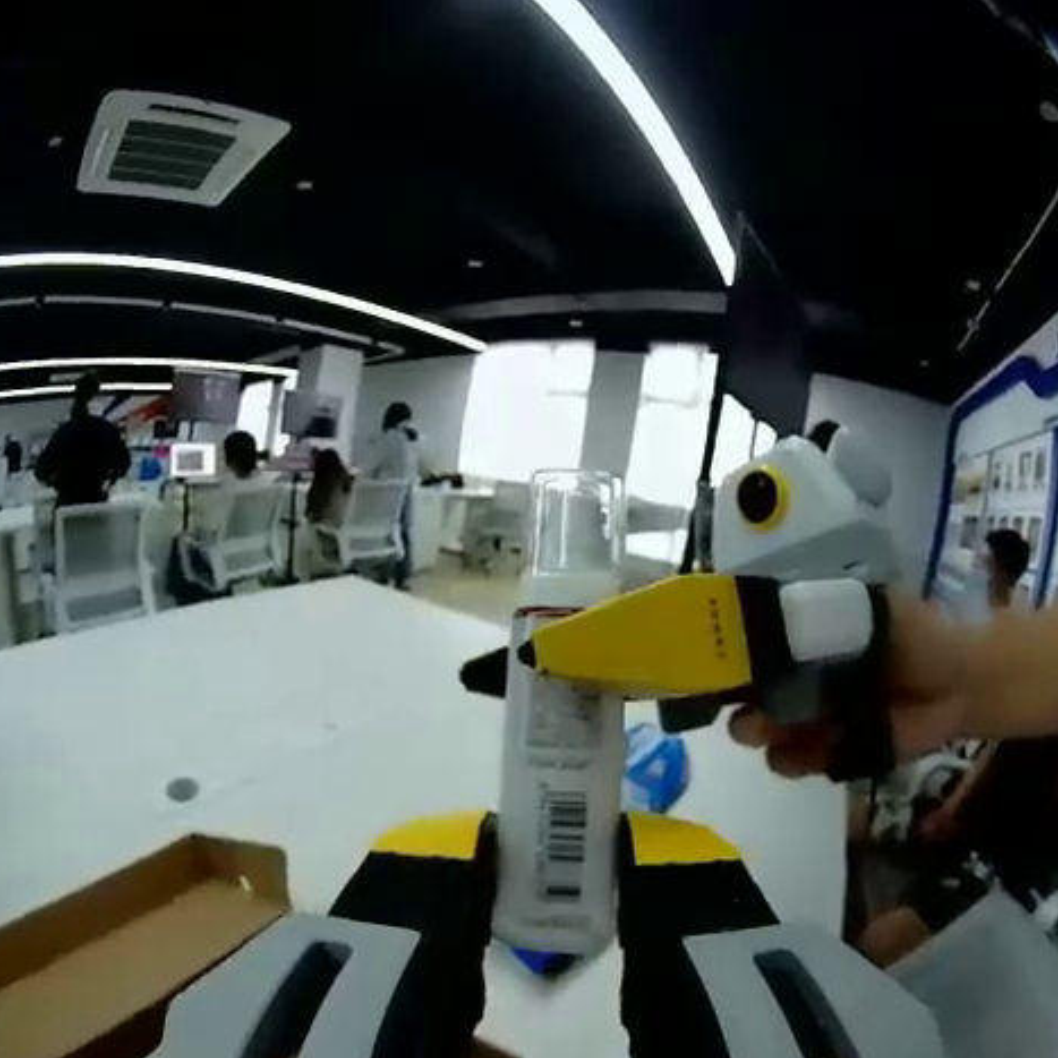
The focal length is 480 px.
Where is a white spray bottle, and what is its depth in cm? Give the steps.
Position in the image: (558, 755)
Endpoints: (505, 712), (623, 718)
Span in the image = √((623 - 505)² + (718 - 712)²) = 118 px
Real span ≈ 2.6 cm
Depth = focal length × real span / span in the image = 480 × 2.6 / 118 = 10.6 cm
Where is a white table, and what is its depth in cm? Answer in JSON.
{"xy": [261, 698], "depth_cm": 56.2}
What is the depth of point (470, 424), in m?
5.214
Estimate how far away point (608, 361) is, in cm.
455.5
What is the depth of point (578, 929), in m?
0.085
